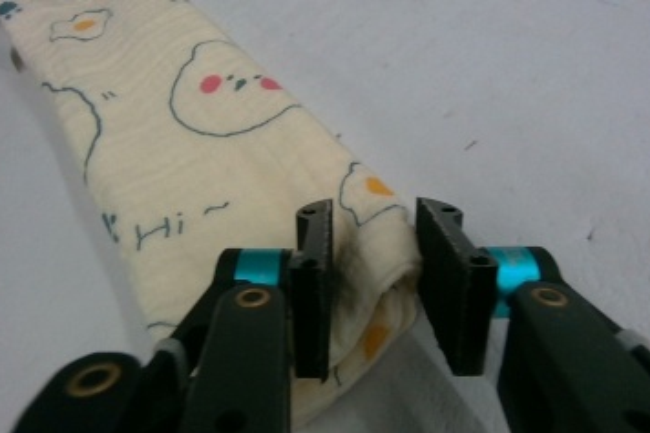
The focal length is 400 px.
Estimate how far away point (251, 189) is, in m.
0.115
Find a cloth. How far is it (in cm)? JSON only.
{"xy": [207, 156], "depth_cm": 12.7}
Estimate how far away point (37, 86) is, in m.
0.207
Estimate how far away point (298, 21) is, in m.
0.177
